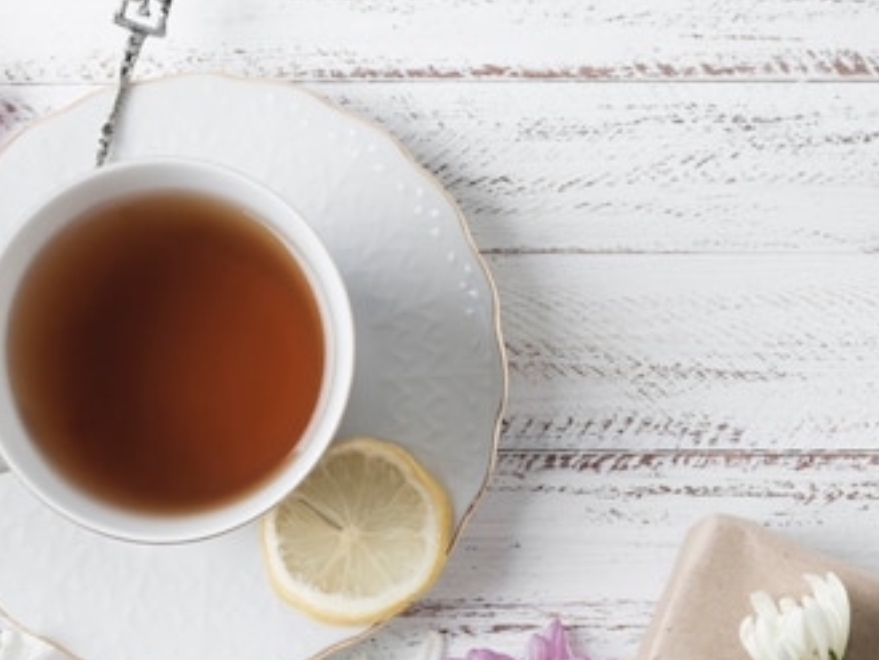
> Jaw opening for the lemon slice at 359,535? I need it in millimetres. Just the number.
48
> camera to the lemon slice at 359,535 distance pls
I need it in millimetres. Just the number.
711
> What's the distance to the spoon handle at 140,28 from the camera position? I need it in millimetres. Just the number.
725
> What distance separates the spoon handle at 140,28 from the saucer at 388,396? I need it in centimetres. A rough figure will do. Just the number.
11
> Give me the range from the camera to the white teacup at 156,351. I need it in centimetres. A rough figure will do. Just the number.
70
